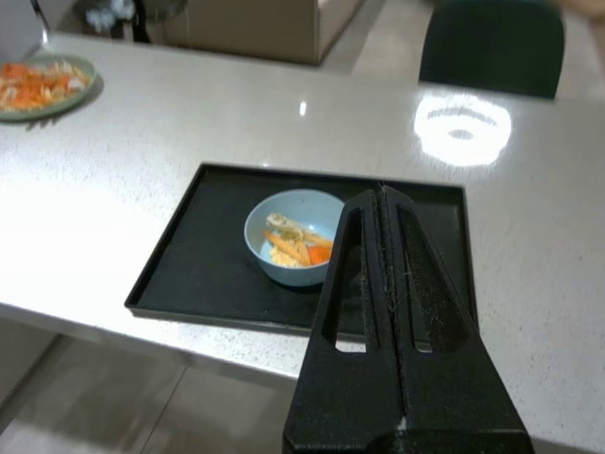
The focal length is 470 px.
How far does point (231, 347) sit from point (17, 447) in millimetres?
1130

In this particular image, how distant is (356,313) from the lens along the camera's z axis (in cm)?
48.0

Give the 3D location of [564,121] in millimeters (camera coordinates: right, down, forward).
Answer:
(417, -168, 709)

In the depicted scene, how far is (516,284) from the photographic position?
50.4 centimetres

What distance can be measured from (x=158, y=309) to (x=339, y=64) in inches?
92.99

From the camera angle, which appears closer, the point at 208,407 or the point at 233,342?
the point at 233,342

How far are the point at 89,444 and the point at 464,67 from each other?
1.346m

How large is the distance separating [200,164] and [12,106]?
32.2cm

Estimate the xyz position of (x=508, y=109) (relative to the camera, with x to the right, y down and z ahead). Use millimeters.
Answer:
(333, -189, 730)

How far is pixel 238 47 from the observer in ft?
8.473

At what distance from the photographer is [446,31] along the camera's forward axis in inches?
50.27

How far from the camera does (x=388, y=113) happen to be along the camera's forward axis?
0.728 m

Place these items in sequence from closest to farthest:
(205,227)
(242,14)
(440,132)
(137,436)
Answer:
(205,227), (440,132), (137,436), (242,14)

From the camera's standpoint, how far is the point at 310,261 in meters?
0.521

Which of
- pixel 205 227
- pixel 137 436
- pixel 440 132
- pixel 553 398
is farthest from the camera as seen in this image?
pixel 137 436

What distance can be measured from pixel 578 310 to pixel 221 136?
1.679 ft

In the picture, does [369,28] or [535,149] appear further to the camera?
[369,28]

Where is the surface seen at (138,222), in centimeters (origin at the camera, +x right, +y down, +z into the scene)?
(-19.3, -0.5, 57.6)

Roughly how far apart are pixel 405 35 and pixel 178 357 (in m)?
2.754

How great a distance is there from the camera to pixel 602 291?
0.494 meters

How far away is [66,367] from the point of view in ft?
4.647

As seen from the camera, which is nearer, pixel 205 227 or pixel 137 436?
pixel 205 227

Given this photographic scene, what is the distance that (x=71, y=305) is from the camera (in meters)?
0.505
